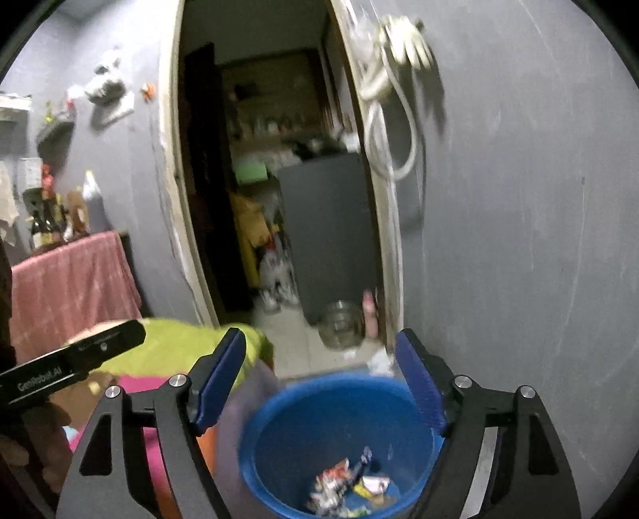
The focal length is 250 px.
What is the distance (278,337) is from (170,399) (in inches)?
50.50

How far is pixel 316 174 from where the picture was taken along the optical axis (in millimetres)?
1096

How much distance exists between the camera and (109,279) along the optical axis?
0.57 meters

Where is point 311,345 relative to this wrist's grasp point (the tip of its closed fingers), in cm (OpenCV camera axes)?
(-2.8, 35.5, 103.7)

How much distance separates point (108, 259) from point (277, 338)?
3.052 feet

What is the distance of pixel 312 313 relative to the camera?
1277 mm

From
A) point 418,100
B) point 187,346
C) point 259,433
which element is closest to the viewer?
point 259,433

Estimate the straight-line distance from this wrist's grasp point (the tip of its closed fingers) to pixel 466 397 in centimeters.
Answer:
8.3

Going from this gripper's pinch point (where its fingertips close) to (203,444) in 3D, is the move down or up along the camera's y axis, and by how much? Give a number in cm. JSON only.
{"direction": "down", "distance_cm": 15.0}

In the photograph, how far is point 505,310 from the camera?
0.43 meters

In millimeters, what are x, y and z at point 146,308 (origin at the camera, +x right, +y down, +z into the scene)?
(-680, 168, 798)

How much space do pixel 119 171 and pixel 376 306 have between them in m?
1.23

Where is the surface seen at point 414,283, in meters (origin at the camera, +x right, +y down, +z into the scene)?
(0.369, 0.065, 0.877)

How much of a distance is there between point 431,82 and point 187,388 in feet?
2.58

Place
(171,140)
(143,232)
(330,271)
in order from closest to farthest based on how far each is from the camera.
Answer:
(171,140)
(143,232)
(330,271)

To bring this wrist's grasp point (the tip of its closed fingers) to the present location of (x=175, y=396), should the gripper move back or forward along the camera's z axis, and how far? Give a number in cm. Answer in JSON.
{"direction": "back", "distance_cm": 6.6}

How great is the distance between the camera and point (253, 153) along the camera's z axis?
1845 millimetres

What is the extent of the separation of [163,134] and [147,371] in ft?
2.54

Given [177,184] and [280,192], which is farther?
[280,192]

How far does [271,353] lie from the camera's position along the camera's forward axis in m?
0.42

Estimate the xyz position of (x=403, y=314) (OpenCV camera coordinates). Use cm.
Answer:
(34.0, 19.0, 91.7)

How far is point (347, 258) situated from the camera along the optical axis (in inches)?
47.99

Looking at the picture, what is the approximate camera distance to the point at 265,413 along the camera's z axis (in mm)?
320

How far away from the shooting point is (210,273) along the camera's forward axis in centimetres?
90.5

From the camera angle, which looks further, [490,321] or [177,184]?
[177,184]

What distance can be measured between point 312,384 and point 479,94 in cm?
67.4

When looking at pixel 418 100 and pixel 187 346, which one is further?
pixel 418 100
